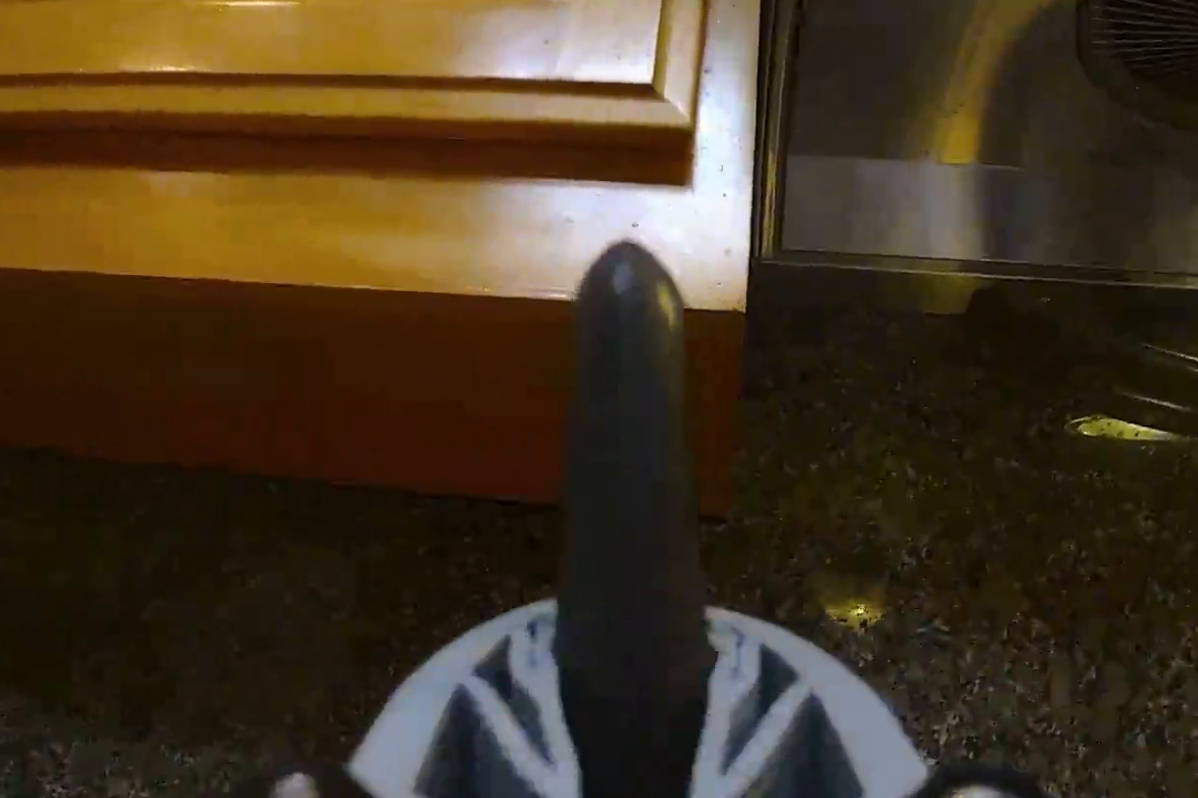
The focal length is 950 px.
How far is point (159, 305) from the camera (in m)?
0.35
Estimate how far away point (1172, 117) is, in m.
0.51
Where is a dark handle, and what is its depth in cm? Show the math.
Position in the image: (627, 469)
Endpoints: (556, 628), (705, 616)
Span in pixels = √((705 − 556)² + (628 − 616)²) = 149 px
Real span ≈ 1.6 cm
Distance from the camera = focal length × real span ÷ span in pixels = 950 × 1.6 ÷ 149 = 10.2 cm
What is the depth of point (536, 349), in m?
0.35
